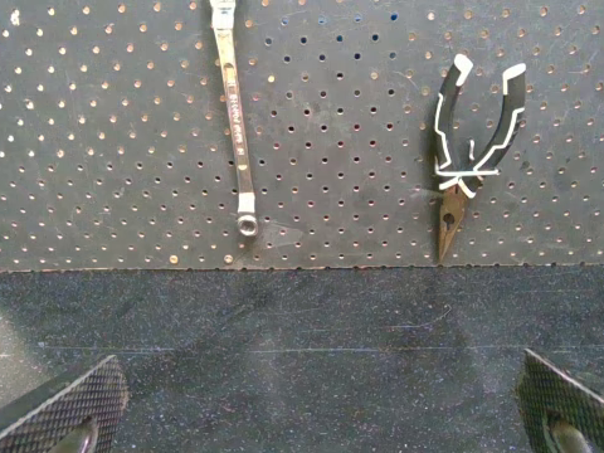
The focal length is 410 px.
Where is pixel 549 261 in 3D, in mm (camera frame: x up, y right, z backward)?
(-31, 225, -363)

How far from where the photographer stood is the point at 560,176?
329 millimetres

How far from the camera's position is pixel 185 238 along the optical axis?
373 millimetres

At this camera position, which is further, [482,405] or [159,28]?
[159,28]

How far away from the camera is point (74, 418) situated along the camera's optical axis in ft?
0.275

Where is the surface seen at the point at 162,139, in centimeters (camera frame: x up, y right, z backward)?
(7.1, -11.2, -33.2)

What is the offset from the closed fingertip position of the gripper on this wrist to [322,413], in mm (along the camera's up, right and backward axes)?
(-80, 11, -155)

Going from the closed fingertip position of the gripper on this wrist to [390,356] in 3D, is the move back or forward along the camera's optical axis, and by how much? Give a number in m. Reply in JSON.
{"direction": "forward", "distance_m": 0.191}

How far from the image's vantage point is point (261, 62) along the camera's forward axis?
0.302 meters

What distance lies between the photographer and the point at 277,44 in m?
0.296

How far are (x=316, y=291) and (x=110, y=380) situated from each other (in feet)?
0.874

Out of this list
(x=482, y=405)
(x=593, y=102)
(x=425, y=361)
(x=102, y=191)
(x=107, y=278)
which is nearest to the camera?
(x=482, y=405)

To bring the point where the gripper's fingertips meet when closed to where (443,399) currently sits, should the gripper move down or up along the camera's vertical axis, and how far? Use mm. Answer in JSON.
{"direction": "down", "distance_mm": 74}

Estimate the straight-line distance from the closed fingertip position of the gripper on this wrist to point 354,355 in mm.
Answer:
205

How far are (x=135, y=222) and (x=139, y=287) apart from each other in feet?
0.195

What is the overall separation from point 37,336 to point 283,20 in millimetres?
306

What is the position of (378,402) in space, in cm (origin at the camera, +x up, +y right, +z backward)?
(-11.1, 4.8, -25.6)

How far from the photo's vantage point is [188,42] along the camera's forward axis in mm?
298

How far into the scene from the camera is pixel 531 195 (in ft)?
1.108

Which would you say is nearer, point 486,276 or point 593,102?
point 593,102

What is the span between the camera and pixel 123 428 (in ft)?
0.823

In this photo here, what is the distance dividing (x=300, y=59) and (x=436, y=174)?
13.3cm

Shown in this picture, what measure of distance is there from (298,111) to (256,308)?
0.535ft

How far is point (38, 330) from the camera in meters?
0.329

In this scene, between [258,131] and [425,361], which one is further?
[258,131]

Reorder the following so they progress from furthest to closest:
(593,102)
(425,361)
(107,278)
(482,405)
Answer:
(107,278) → (593,102) → (425,361) → (482,405)

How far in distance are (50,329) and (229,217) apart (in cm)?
16.9
